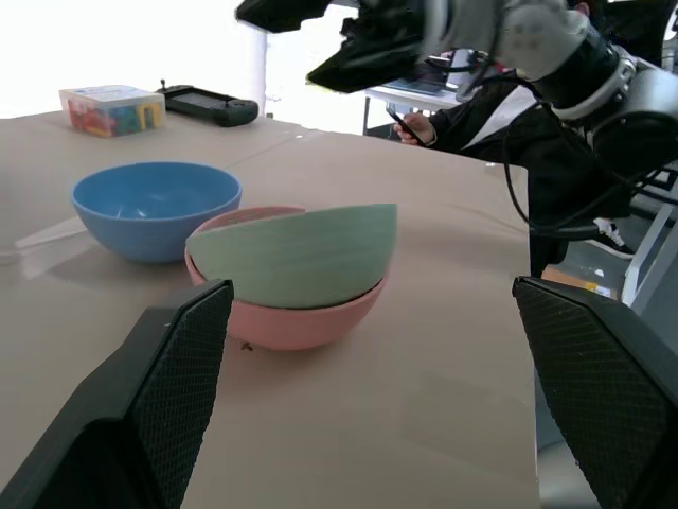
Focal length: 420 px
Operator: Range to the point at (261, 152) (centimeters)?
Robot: About 64.9 centimeters
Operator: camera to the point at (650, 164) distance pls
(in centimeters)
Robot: About 32.8 centimeters
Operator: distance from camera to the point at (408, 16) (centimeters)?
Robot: About 27.3 centimeters
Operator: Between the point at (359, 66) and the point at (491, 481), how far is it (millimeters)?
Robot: About 261 millimeters
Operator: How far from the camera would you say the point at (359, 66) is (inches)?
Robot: About 11.1 inches
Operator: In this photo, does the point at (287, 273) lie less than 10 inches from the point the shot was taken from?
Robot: Yes
